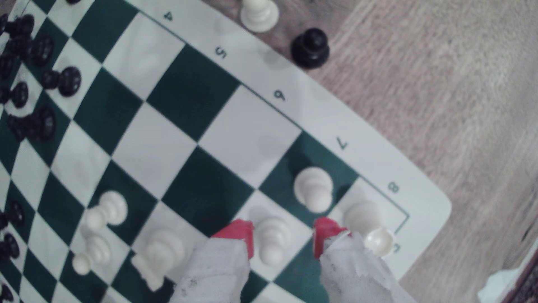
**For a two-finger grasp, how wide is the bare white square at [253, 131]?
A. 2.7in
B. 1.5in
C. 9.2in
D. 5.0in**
B

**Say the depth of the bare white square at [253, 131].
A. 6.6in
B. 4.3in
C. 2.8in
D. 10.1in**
A

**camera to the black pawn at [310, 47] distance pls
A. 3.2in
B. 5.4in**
B

